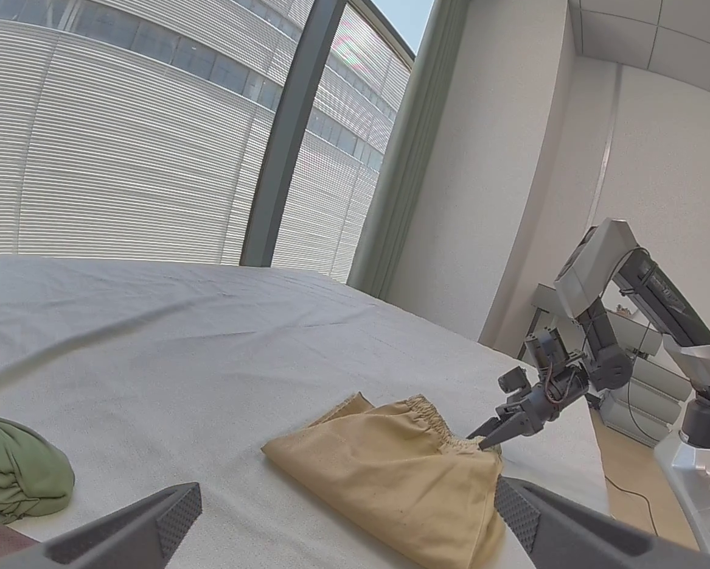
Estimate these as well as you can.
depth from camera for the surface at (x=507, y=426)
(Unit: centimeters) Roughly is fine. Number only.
38
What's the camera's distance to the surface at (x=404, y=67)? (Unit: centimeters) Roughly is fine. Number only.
208
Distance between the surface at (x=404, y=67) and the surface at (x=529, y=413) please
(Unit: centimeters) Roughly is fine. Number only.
244
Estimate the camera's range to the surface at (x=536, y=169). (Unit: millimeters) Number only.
1937
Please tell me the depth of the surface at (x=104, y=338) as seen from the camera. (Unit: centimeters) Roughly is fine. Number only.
43
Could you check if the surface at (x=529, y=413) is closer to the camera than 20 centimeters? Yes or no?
no
